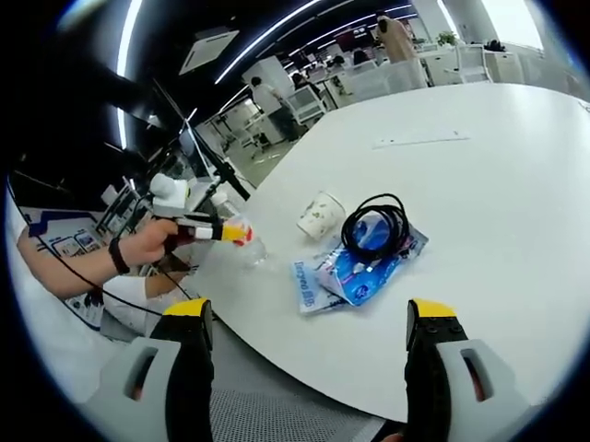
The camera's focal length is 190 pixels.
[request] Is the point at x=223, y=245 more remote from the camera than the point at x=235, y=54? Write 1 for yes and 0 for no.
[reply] 0
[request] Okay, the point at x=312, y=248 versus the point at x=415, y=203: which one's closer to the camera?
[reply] The point at x=415, y=203.
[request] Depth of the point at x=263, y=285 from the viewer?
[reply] Approx. 14.5 inches.
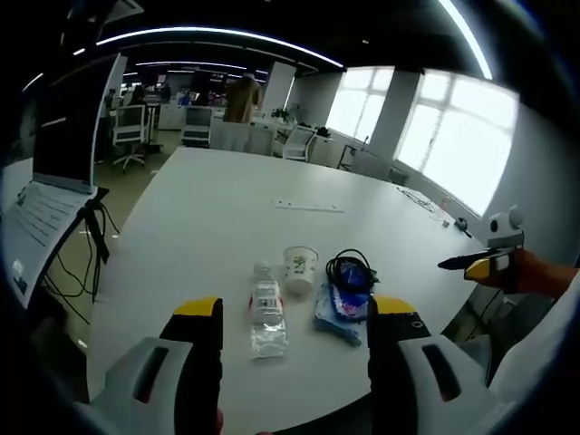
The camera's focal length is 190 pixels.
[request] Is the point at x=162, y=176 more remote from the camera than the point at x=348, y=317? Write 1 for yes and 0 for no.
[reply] 1
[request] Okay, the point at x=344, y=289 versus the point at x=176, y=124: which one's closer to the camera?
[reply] The point at x=344, y=289.
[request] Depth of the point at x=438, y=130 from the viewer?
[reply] Approx. 79.2 inches.
